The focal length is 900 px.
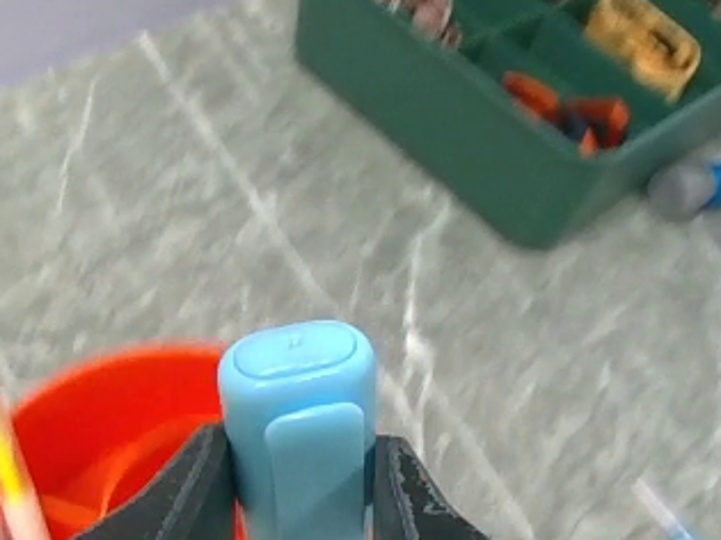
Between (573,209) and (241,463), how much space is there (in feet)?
1.264

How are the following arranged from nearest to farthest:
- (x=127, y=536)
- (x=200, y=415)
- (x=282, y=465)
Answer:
(x=127, y=536) → (x=282, y=465) → (x=200, y=415)

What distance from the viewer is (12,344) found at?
40.1 centimetres

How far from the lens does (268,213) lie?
0.492 m

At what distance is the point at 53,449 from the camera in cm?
28.5

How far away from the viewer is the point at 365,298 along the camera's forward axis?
0.469 metres

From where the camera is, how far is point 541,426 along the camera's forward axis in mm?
440

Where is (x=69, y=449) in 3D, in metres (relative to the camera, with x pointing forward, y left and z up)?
(0.291, 0.096, -0.060)

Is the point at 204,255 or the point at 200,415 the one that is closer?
the point at 200,415

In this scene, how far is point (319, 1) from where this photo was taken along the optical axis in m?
0.539

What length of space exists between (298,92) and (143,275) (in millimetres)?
180

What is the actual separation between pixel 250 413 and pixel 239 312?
31.7 centimetres

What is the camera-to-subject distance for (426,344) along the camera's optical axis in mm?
458

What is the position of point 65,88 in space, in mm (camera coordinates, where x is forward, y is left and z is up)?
(521, 170, 104)

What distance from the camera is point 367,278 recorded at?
0.478 m

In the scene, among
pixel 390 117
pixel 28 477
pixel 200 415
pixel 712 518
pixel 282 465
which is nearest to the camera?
pixel 282 465

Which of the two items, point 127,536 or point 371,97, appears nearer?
point 127,536

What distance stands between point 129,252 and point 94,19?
6.61 inches

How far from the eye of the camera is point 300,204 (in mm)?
503

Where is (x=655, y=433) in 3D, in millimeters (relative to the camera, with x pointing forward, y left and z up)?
(455, -151, -84)

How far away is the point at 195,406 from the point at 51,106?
10.63 inches

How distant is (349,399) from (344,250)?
0.358 metres

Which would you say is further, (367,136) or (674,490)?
(367,136)
